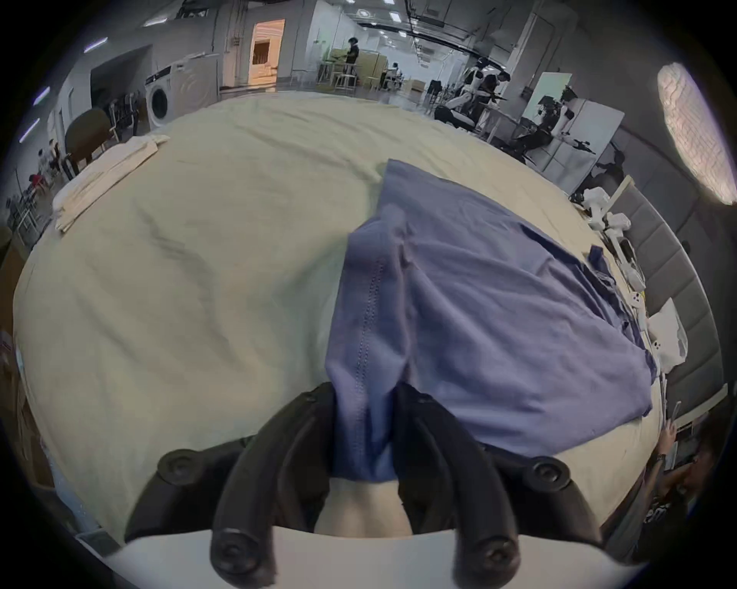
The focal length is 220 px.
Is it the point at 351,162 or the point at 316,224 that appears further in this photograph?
the point at 351,162

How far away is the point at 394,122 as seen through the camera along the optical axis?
1.369 feet

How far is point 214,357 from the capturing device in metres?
0.095

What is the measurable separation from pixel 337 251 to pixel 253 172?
0.145 m

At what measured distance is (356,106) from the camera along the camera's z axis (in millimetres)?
485

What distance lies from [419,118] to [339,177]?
0.622 meters

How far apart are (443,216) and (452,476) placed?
8.92 inches

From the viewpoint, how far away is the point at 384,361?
0.393ft

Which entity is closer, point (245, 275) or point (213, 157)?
point (245, 275)

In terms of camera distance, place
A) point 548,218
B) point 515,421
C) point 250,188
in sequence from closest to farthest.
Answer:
1. point 515,421
2. point 250,188
3. point 548,218

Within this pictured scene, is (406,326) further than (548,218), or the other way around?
(548,218)

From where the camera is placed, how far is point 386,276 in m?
0.152

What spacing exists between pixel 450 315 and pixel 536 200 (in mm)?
459

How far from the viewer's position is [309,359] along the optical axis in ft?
0.356

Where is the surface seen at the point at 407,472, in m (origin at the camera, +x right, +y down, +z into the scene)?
(0.017, 0.079, 0.075)

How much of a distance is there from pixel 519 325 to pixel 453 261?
8.7cm

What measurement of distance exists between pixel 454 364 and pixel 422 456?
0.258 feet

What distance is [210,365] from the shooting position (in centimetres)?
9.2

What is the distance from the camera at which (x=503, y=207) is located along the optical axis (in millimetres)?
276

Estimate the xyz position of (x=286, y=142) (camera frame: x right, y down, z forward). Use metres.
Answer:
(-0.114, -0.213, 0.240)

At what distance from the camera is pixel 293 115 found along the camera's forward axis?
331 millimetres

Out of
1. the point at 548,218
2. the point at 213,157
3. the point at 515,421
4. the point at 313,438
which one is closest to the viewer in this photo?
the point at 313,438

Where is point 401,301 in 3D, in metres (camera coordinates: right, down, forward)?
(0.022, 0.004, 0.147)
